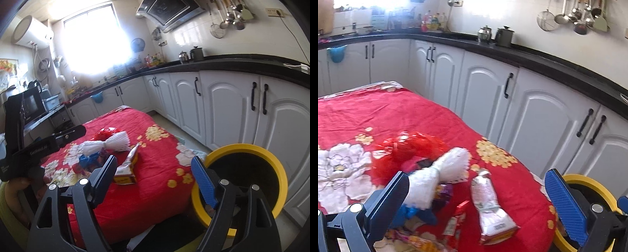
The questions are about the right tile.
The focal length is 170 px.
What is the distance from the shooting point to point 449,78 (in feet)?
3.636

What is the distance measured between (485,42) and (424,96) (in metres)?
0.703

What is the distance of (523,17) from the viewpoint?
1.117 meters

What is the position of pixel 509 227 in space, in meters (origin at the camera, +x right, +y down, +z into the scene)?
(0.048, 0.133, 0.187)

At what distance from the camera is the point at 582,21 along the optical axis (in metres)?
0.786

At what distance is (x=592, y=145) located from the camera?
0.534m

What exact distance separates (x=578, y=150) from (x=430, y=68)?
45.95 inches

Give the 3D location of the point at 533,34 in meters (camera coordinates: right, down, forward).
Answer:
(0.472, -0.715, 1.111)

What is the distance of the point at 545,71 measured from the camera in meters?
0.607

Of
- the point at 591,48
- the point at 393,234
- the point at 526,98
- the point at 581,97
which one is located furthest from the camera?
the point at 591,48

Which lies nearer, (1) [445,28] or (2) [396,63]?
(2) [396,63]

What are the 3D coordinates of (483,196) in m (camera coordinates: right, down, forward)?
(0.016, 0.106, 0.236)

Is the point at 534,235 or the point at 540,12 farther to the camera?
the point at 540,12

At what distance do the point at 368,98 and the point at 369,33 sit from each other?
58.95 inches

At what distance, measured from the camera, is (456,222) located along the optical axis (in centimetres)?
19.2

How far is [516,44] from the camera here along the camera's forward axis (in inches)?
49.07

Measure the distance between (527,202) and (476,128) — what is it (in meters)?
0.794

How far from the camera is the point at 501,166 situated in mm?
316

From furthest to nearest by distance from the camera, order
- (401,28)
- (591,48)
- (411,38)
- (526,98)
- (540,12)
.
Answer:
1. (401,28)
2. (411,38)
3. (540,12)
4. (591,48)
5. (526,98)

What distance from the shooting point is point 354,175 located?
225mm

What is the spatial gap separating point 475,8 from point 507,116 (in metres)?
1.324

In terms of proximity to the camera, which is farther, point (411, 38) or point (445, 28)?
point (445, 28)

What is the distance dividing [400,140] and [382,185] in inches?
3.18
